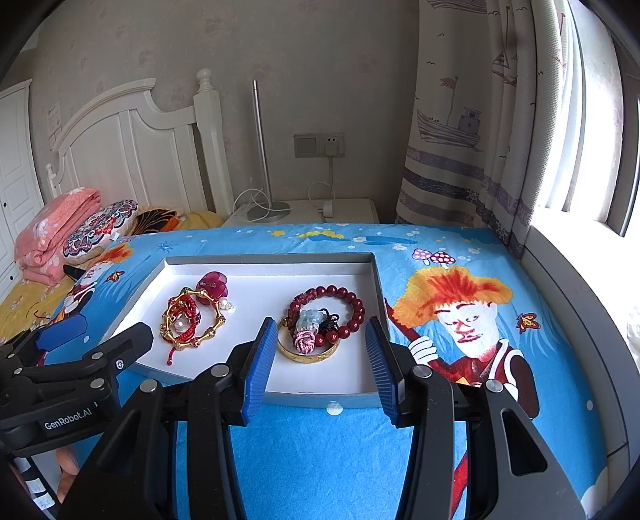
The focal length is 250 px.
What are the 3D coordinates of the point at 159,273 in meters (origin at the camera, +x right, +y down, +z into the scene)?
(-0.229, 0.013, 0.296)

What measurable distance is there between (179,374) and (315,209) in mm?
704

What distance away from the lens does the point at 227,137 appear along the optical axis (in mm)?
786

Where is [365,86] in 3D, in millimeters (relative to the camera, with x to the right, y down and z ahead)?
(146, -591, 655)

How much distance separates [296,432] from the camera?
0.508ft

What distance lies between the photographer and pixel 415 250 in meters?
0.341

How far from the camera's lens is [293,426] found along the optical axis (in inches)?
6.25

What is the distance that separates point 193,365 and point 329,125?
2.653ft

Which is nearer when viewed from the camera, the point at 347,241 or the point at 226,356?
the point at 226,356

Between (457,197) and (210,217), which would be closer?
(457,197)

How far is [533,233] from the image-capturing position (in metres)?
0.265

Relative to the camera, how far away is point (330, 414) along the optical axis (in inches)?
6.54

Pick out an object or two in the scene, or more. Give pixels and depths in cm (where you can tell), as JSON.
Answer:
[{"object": "gold bangle", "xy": [309, 358]}, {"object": "shallow grey tray", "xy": [371, 280]}, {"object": "pink flower clip", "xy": [212, 285], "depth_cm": 26.3}]

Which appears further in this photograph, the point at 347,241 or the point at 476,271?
the point at 347,241

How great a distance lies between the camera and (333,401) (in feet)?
0.517

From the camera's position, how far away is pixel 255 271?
0.305 m

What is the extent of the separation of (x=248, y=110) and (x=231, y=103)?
0.076 m

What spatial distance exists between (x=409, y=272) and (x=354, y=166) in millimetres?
637
